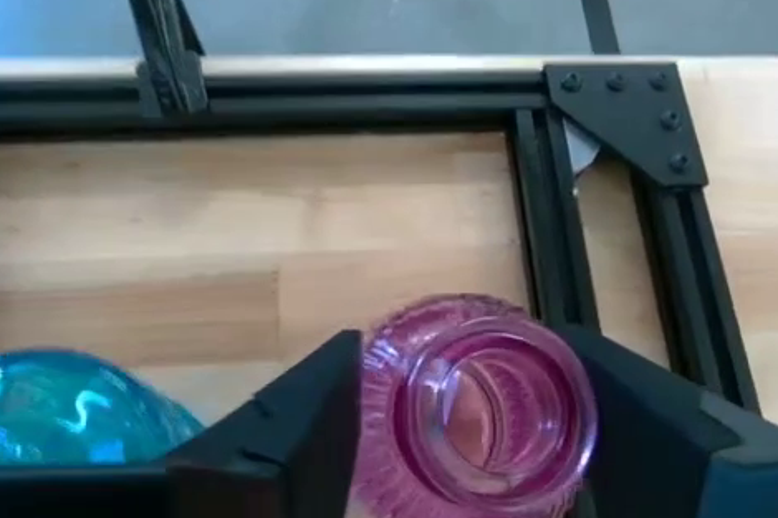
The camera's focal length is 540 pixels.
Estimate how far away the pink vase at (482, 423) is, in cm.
8.8
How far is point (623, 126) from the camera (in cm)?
22.2
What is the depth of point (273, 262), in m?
0.217
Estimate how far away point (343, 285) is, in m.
0.215
